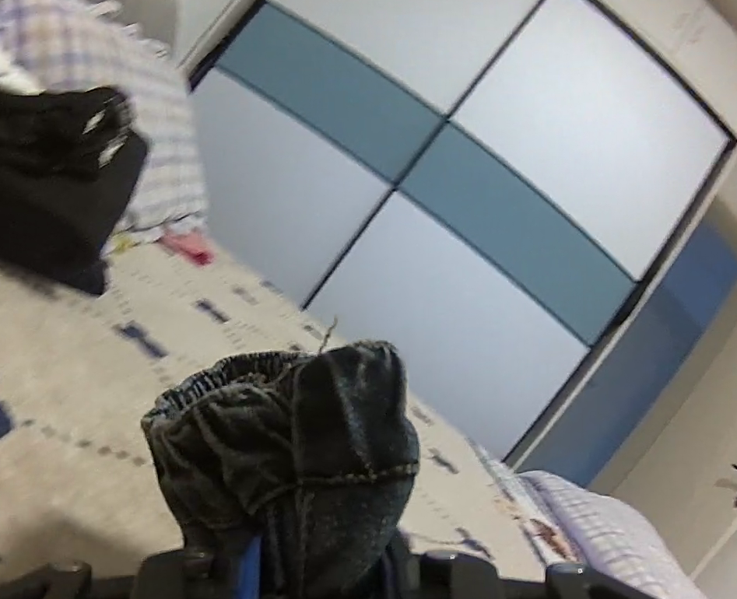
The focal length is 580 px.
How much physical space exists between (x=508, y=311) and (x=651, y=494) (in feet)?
4.03

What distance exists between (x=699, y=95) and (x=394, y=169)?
125.0 centimetres

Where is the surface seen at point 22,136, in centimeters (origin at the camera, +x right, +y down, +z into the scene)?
(-28.4, -14.9, 41.6)

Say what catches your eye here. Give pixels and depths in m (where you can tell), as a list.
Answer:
- checked pillow (104, 43): 0.726 m
- jeans (299, 464)

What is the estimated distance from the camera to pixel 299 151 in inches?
74.39

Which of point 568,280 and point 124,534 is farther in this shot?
point 568,280

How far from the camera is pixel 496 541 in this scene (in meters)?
0.79

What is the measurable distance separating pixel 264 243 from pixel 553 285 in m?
0.98

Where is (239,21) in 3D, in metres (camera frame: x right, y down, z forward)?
(-0.427, -1.000, 1.860)

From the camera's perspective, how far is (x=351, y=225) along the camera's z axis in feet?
6.24

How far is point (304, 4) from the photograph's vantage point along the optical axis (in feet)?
6.09

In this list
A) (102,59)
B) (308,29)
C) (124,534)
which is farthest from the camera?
(308,29)

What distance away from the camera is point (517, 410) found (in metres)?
1.95

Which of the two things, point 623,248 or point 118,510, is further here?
point 623,248

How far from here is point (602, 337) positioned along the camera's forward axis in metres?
1.96

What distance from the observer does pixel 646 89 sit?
1.89 m

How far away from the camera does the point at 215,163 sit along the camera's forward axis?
1.88 m

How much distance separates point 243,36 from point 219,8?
13.9cm
